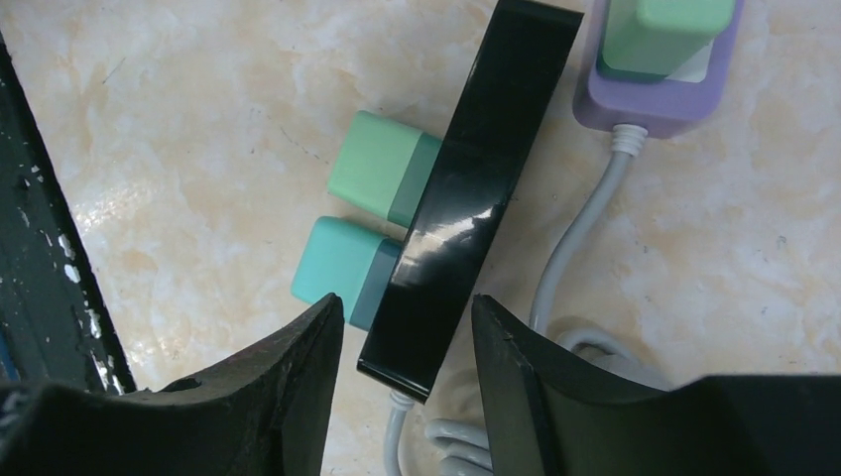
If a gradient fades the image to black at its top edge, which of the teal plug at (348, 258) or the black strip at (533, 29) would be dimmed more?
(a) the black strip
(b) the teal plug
a

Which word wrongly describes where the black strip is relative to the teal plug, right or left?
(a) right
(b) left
b

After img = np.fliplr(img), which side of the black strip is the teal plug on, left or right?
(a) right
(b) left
a

